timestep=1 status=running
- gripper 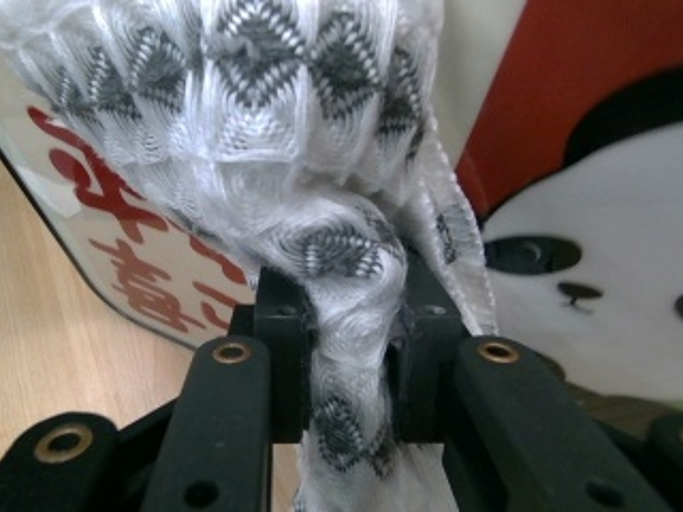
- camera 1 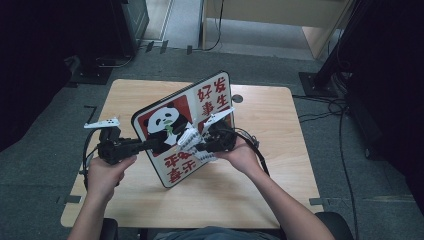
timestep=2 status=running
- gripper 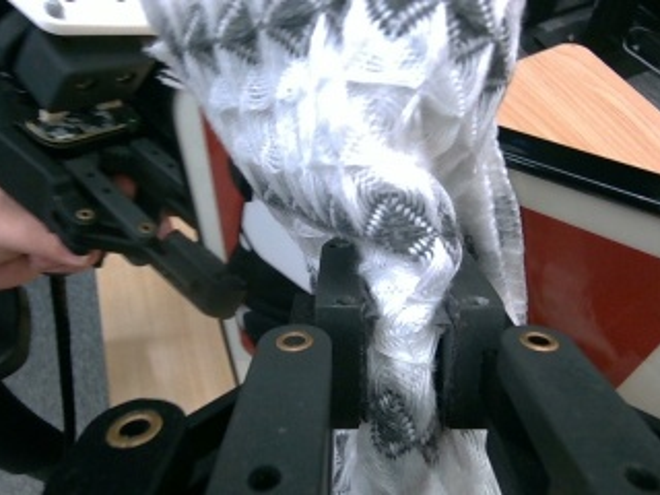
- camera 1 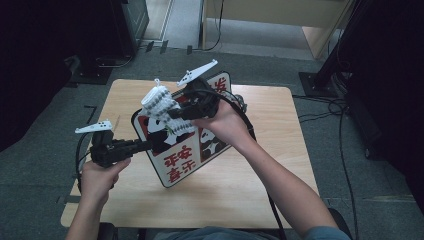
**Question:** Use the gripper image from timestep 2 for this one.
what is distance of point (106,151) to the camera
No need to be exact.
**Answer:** 21 centimeters

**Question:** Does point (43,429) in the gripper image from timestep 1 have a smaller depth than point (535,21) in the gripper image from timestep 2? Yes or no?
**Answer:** Yes

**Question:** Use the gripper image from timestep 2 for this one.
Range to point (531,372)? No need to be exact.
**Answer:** 6 centimeters

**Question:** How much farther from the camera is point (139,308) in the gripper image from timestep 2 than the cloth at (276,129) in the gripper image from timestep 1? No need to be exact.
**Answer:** 37 centimeters

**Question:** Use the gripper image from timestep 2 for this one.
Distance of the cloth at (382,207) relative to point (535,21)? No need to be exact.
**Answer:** 167 centimeters

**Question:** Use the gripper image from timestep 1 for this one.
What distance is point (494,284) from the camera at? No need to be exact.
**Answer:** 10 centimeters

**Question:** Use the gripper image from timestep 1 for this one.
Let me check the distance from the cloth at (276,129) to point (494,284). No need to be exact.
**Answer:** 6 centimeters

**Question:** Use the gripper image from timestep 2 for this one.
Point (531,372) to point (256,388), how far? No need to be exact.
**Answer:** 4 centimeters

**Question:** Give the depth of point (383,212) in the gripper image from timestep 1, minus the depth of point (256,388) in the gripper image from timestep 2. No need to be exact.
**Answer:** 2 centimeters

